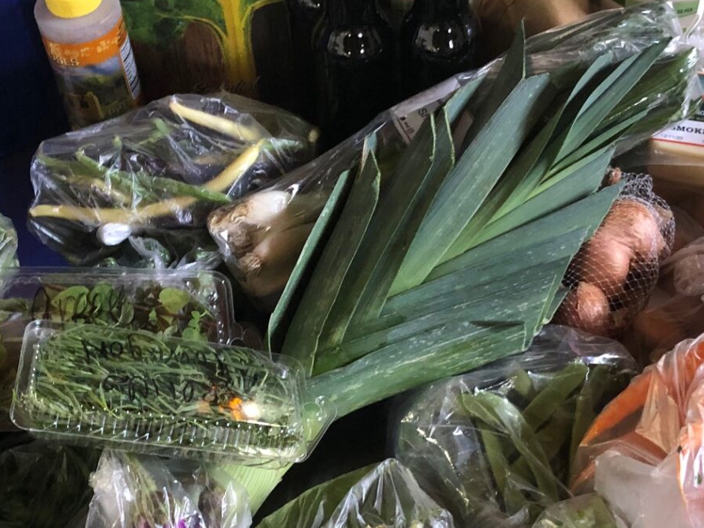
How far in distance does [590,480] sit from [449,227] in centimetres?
22

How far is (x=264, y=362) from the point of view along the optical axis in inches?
30.6

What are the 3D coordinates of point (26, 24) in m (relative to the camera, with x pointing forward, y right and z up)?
(1.05, -0.31, 0.23)

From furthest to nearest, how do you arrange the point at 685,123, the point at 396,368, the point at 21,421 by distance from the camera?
the point at 685,123 → the point at 396,368 → the point at 21,421

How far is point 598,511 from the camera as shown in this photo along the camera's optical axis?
736 millimetres

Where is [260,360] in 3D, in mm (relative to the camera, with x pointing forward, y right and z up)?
(778, -66, -70)

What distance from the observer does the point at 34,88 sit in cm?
110

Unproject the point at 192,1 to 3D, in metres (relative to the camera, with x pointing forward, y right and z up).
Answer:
(1.04, -0.15, 0.24)

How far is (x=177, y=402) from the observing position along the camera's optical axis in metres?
0.72

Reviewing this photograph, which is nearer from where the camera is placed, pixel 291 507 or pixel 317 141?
pixel 291 507

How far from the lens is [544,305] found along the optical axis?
2.83 feet

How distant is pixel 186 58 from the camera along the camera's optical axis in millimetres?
1079

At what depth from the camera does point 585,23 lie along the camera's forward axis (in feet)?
3.21

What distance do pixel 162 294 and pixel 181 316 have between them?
0.02 metres

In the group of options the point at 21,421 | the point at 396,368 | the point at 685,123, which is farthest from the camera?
the point at 685,123

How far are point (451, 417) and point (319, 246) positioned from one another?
168 millimetres

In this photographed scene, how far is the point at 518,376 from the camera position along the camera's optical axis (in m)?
0.86

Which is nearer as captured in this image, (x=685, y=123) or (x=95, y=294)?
(x=95, y=294)

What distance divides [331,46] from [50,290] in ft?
1.05

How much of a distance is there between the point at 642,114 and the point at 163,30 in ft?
1.50

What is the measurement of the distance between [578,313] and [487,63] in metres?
0.26

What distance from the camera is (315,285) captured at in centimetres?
83
